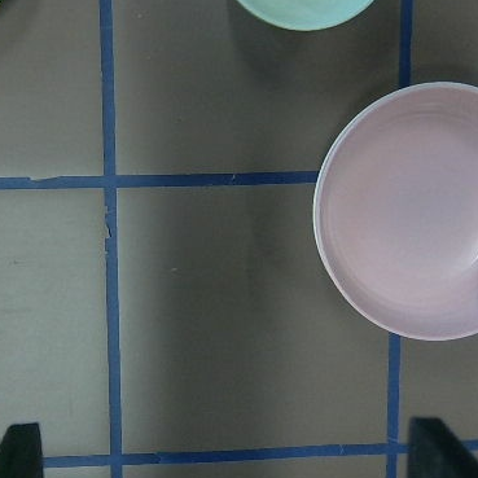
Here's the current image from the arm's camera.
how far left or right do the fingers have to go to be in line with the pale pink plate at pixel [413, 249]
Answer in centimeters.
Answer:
18.7 cm to the right
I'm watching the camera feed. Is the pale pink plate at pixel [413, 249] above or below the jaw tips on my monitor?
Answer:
above
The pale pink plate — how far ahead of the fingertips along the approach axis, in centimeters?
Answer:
34.1 cm
